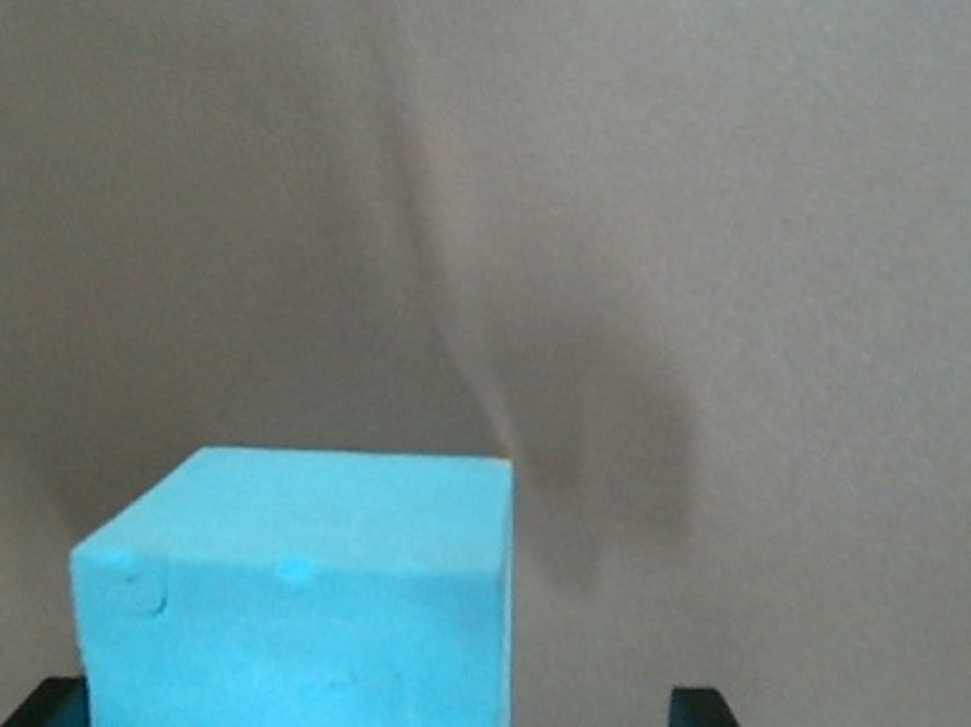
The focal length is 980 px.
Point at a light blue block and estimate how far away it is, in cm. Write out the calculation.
Pixel: (295, 610)
Endpoints: (92, 689), (507, 703)
Apparent span = √((507 − 92)² + (703 − 689)²) = 415 px
Physical span ≈ 5.9 cm
Distance = focal length × physical span ÷ apparent span = 980 × 5.9 ÷ 415 = 13.9 cm
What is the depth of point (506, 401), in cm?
18.3
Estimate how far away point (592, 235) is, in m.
0.18
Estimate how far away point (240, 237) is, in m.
0.18
